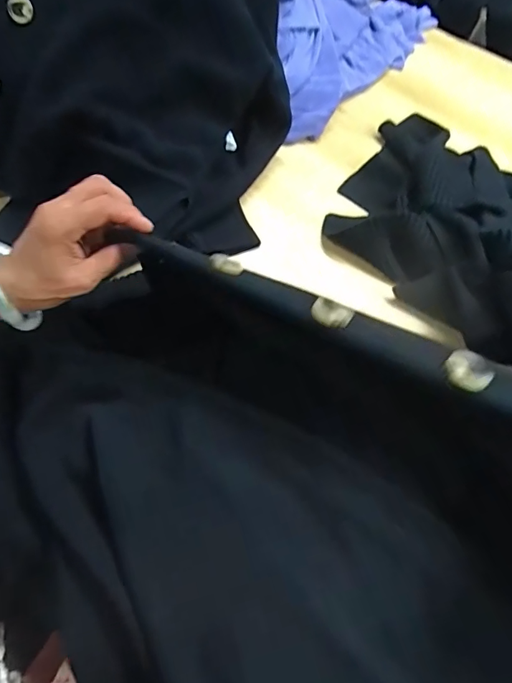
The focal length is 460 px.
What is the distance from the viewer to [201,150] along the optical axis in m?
0.547

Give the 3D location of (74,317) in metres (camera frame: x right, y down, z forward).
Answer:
(-0.172, -0.023, 0.416)

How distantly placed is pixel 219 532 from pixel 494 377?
212mm

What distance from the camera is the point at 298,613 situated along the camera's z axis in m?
0.331

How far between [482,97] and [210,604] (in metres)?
0.820

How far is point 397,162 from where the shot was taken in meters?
0.637

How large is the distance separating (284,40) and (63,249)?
1.634ft

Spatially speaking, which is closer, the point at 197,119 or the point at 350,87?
the point at 197,119

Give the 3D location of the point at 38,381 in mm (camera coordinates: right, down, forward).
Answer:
(-197, 36, 399)

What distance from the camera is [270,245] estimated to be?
0.560 meters

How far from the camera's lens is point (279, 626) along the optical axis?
0.329m

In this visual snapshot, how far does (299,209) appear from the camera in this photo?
1.946 feet

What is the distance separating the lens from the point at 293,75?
631mm

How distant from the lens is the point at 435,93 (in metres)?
0.753

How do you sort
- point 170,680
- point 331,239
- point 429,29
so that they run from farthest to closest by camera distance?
point 429,29 → point 331,239 → point 170,680

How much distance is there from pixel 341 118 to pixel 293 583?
0.621 meters

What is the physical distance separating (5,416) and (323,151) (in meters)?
0.531

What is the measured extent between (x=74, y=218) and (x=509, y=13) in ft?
2.926

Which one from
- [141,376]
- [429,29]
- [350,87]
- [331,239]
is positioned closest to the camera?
[141,376]

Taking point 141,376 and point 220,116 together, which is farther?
point 220,116

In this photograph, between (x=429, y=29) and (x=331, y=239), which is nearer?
(x=331, y=239)

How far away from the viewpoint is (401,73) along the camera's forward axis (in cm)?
77.2

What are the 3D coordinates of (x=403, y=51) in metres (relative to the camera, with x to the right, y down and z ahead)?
(0.254, -0.507, 0.792)
